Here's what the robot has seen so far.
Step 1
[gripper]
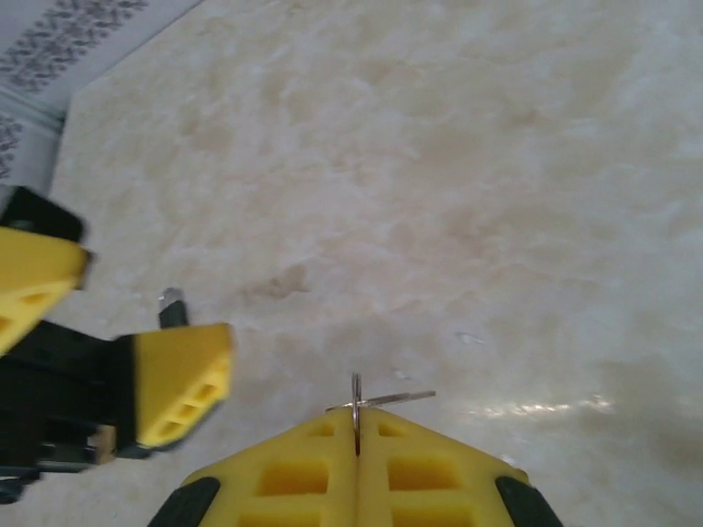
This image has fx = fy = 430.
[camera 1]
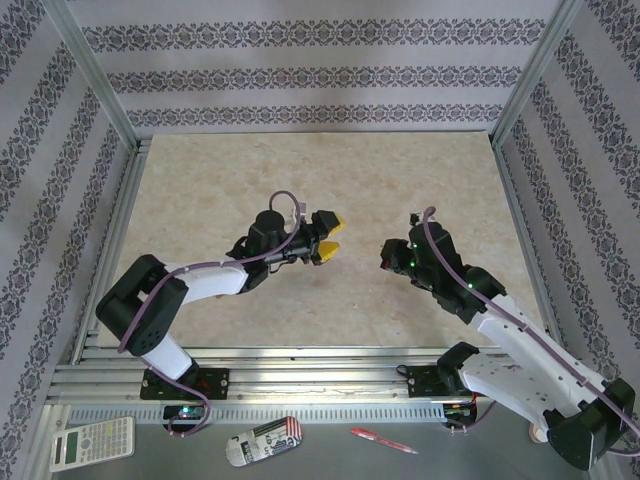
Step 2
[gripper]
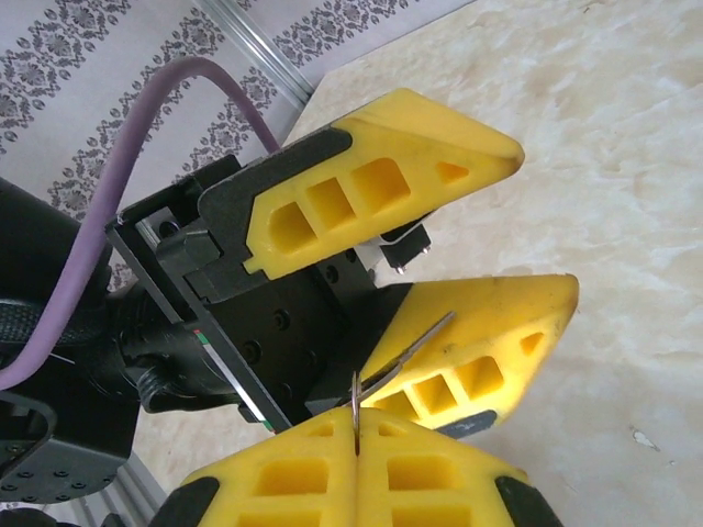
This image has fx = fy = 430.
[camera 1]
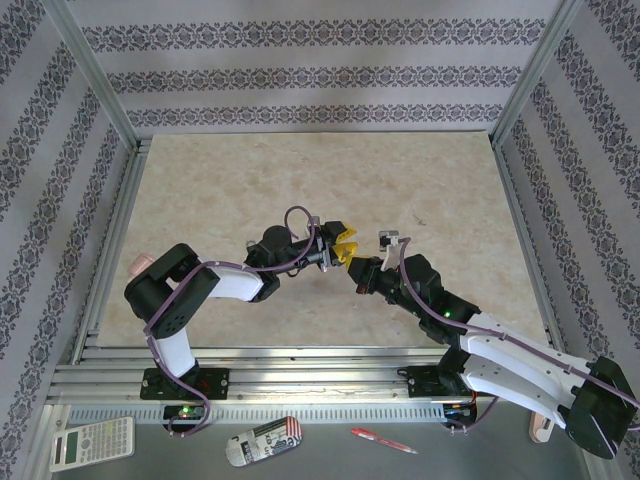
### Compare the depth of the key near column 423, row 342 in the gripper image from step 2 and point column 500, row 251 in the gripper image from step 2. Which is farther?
point column 500, row 251 in the gripper image from step 2

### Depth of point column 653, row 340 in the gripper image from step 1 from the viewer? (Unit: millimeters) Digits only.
221

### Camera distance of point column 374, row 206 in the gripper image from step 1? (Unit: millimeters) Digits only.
339

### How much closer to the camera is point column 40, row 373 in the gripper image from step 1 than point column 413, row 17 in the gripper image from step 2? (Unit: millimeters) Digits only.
455

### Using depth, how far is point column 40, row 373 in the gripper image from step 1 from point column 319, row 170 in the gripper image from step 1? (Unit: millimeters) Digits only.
257

